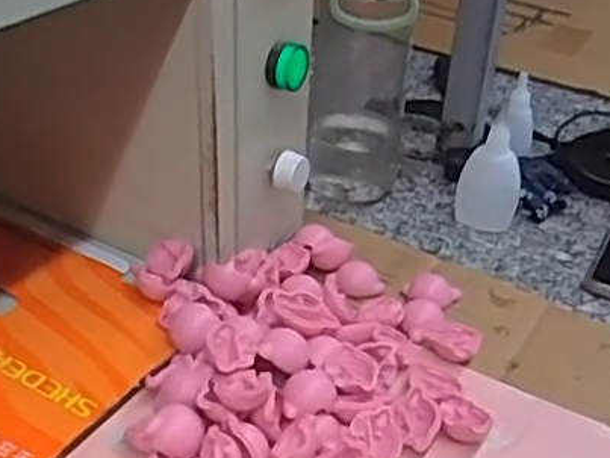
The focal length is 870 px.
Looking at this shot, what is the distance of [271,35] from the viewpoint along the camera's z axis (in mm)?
494

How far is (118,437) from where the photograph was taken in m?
0.45

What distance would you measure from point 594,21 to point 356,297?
57.4 centimetres

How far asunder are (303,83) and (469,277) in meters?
0.18

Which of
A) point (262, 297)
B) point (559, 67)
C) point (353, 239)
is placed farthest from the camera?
point (559, 67)

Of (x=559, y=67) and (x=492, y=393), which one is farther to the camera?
(x=559, y=67)

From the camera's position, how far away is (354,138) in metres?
0.69

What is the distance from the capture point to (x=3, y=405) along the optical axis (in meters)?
0.45

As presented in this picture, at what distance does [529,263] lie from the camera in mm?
618

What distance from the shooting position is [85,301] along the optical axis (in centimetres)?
52.0

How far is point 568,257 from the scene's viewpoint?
625mm

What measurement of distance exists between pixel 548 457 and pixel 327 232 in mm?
209

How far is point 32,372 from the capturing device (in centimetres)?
46.8

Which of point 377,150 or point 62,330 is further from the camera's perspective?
point 377,150

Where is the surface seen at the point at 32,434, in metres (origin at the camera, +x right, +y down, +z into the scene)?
(-0.136, 0.103, 0.432)

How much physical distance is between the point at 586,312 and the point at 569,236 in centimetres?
9.0

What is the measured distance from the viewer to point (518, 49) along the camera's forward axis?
0.96m

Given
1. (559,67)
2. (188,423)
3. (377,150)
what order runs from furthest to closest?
(559,67), (377,150), (188,423)

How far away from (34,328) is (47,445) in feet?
0.29

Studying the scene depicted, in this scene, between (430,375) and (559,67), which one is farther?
(559,67)

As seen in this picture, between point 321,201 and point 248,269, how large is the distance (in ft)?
0.56

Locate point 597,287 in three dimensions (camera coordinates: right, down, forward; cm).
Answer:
(19.7, 4.0, 58.7)

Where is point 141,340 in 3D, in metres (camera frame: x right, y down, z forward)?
(-0.092, 0.063, 0.490)
